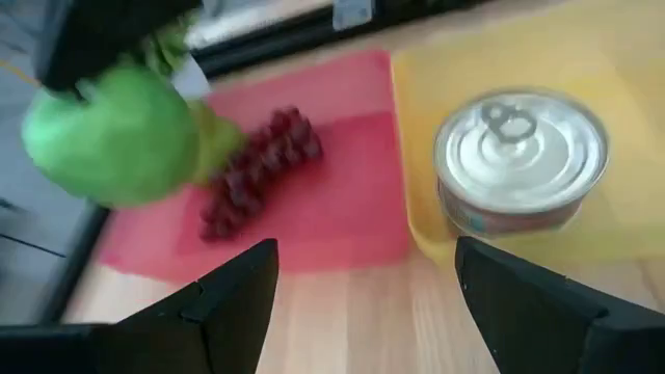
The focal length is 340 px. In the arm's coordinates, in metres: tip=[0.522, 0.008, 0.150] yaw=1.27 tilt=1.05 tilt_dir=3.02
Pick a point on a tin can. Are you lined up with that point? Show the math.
Tin can: at (520, 157)
Going straight down, the gripper lands at: (421, 352)
Error right in the picture ~ 0.076 m
Error up in the picture ~ 0.075 m
Picture right, in the arm's axes = (cos(yaw), sin(yaw)) = (cos(1.27), sin(1.27)) = (0.296, 0.955)
Picture up, in the arm's axes = (-sin(yaw), cos(yaw)) = (-0.955, 0.296)
Move = error right * picture right + error up * picture up = 0.076 * (0.296, 0.955) + 0.075 * (-0.955, 0.296) = (-0.049, 0.095) m
Target = tip + move = (0.522, 0.008) + (-0.049, 0.095) = (0.473, 0.103) m
Length of the move = sqrt((-0.049)**2 + 0.095**2) = 0.107 m
Lined up (within 0.02 m)? 0.107 >= 0.02, so no
